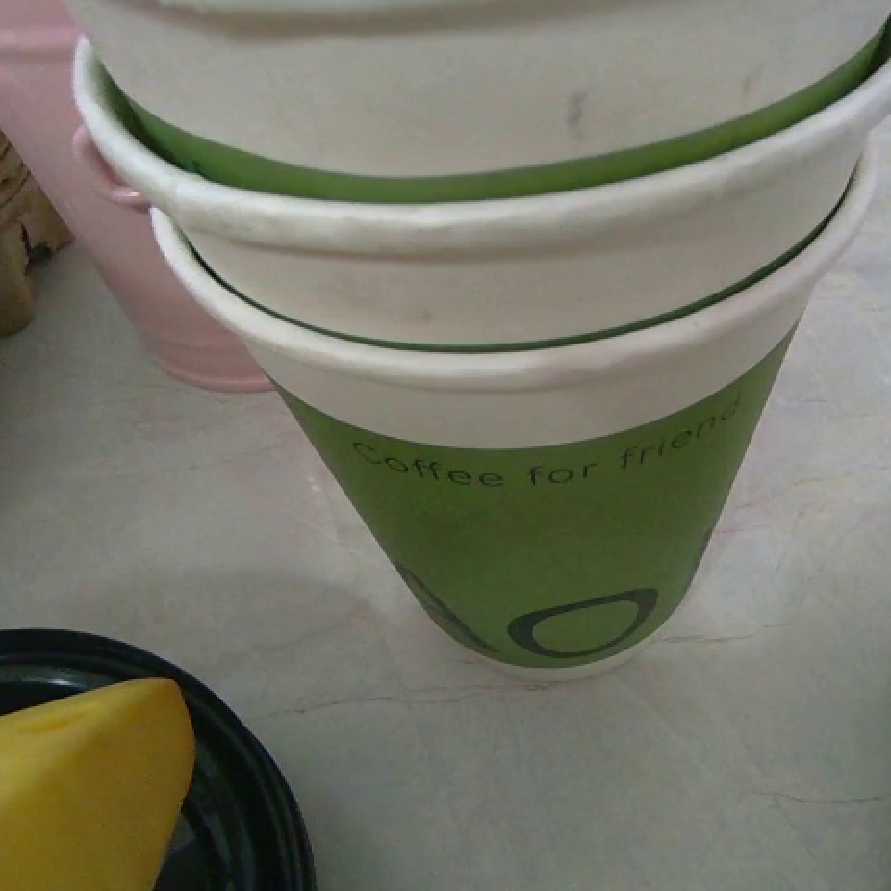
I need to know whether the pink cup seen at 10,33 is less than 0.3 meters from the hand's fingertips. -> yes
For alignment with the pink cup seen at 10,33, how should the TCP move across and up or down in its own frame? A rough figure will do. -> left 11 centimeters, up 8 centimeters
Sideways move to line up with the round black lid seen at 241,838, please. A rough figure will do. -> left 5 centimeters
